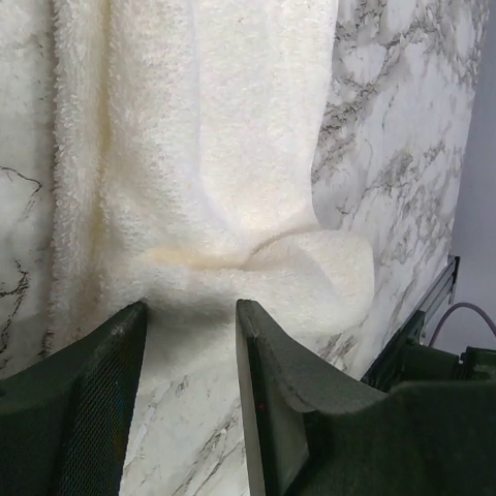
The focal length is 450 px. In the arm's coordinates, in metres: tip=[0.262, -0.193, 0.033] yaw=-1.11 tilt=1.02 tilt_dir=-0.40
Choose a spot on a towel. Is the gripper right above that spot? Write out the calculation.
Towel: at (194, 76)
Spot straight below the gripper: (184, 307)
Error right in the picture: about 0.010 m
Error up in the picture: about 0.073 m
Picture right, in the arm's axes = (cos(yaw), sin(yaw)) = (cos(-1.11), sin(-1.11)) = (0.445, -0.896)
Picture up, in the arm's axes = (-sin(yaw), cos(yaw)) = (0.896, 0.445)
Move = error right * picture right + error up * picture up = 0.010 * (0.445, -0.896) + 0.073 * (0.896, 0.445) = (0.070, 0.024) m
Target = tip + move = (0.262, -0.193) + (0.070, 0.024) = (0.332, -0.169) m
Distance to move = sqrt(0.070^2 + 0.024^2) = 0.074 m
Lined up (within 0.02 m)? 0.074 >= 0.02, so no
